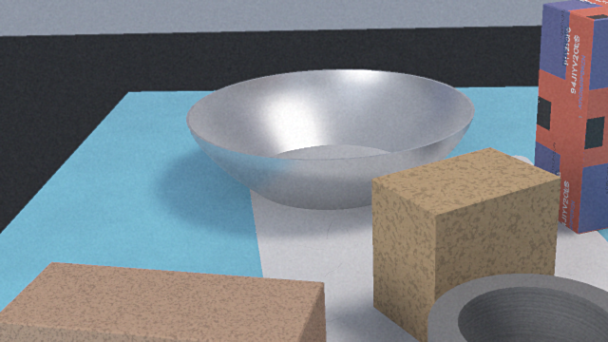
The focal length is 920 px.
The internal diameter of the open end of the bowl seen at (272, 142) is 22.5 centimetres.
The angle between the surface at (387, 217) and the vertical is 0°.
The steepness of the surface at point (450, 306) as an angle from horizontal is 0°.
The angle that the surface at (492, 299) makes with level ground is 90°.
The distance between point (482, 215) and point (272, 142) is 33.9 centimetres.
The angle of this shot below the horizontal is 22°.
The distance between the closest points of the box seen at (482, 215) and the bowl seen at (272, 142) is 8.0 centimetres.
